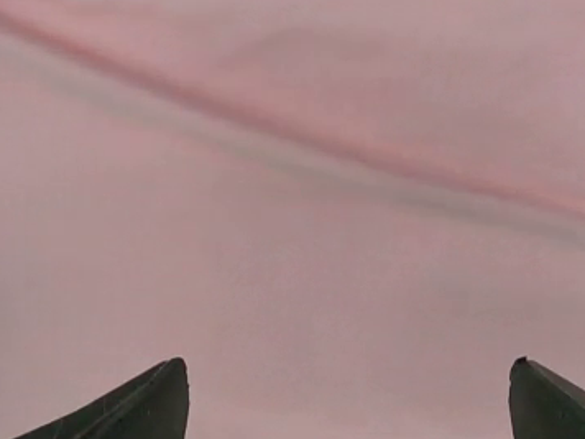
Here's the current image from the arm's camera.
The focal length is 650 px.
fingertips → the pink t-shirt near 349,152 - 122mm
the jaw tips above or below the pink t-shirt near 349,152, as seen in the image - below
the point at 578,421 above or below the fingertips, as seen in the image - below
